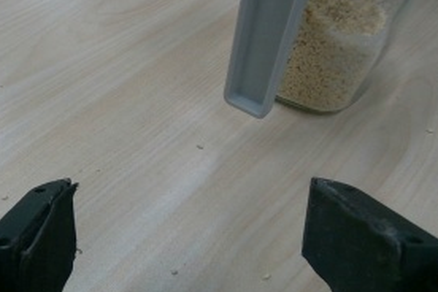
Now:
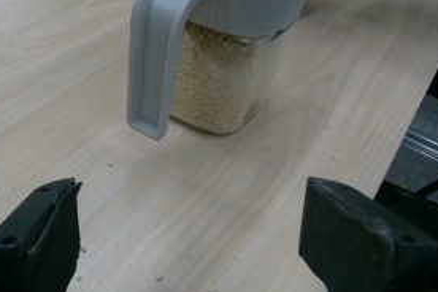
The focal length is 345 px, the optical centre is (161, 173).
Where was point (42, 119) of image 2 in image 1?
[122, 98]
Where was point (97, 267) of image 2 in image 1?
[194, 261]
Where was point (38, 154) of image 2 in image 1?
[121, 135]
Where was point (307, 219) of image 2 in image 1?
on the gripper
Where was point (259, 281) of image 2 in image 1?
hidden
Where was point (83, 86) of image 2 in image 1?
[163, 62]
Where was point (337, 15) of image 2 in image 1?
out of view
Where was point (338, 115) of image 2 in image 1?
out of view
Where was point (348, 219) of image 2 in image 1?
on the gripper
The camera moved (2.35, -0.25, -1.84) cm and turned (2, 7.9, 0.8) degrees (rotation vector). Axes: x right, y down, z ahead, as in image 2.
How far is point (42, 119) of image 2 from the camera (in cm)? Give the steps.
Match in image 1: (122, 98)
Lens distortion: small
Corrected for the turn = (122, 98) rotated by (-2, -7.9, -0.8) degrees = (72, 110)
Disparity in x = 72 - 42 = 30 px
Pixels from centre = 72 - 161 = -89 px
Depth = (focal length * move right - pixels from centre * move ahead) / disparity = (345 * 2.35 - (-89) * (-1.84)) / 30 = (810.75 - 163.76) / 30 = 646.99 / 30 = 21.6 cm
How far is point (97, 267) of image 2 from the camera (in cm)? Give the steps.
Match in image 1: (194, 261)
Lens distortion: small
Corrected for the turn = (194, 261) rotated by (-2, -7.9, -0.8) degrees = (148, 273)
Disparity in x = 148 - 97 = 51 px
Pixels from centre = 148 - 161 = -13 px
Depth = (focal length * move right - pixels from centre * move ahead) / disparity = (345 * 2.35 - (-13) * (-1.84)) / 51 = (810.75 - 23.92) / 51 = 786.83 / 51 = 15.4 cm
